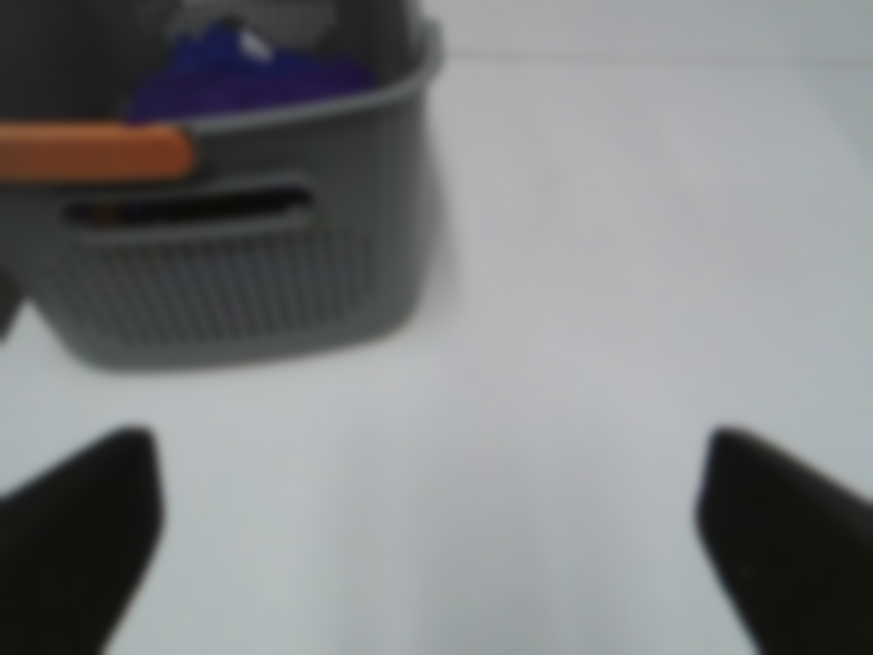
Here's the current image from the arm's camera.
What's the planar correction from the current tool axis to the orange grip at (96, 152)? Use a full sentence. To line the gripper up with the orange grip at (96, 152), it should move 133 millimetres to the left and 30 millimetres up.
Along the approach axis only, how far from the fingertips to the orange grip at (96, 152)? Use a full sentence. Depth-wise, along the approach, the orange grip at (96, 152) lies in front of the fingers by 175 millimetres.
